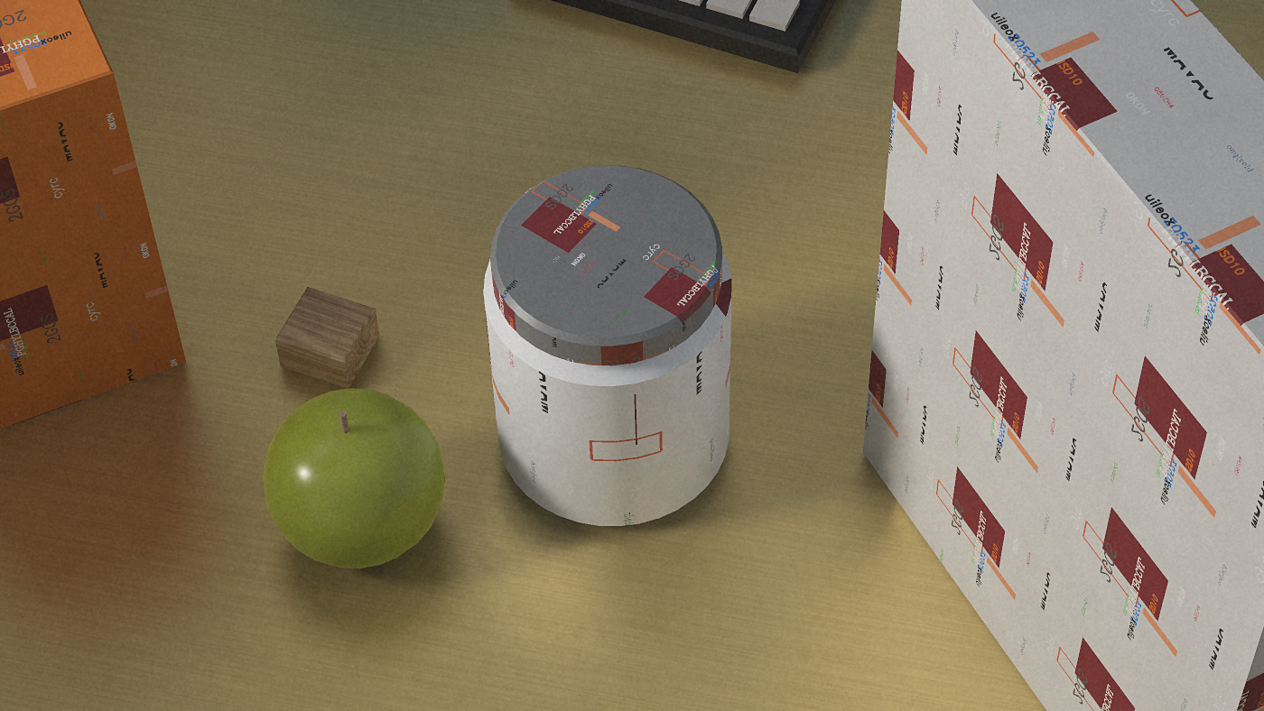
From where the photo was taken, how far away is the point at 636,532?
39.12 inches

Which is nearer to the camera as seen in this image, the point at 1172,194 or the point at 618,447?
the point at 1172,194

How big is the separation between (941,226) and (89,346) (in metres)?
0.336

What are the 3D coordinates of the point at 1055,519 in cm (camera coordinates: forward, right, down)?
(87.1, 13.5, 5.2)

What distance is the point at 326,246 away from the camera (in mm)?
1077

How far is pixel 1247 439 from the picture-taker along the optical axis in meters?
0.731

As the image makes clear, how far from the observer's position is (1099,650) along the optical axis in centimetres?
88.2

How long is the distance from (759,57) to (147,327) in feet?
0.920

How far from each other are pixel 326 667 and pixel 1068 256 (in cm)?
32.3

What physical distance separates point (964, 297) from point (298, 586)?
0.273m

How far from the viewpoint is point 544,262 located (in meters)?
0.926

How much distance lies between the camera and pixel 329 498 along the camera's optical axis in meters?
0.944

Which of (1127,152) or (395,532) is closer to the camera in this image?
(1127,152)

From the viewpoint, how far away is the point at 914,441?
3.147ft

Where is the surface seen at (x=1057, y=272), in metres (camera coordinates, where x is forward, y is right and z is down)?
(0.797, 0.124, -0.024)

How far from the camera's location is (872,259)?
106.8cm

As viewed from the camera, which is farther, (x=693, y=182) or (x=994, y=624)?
(x=693, y=182)

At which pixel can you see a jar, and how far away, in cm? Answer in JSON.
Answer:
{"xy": [609, 345], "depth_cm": 90.7}
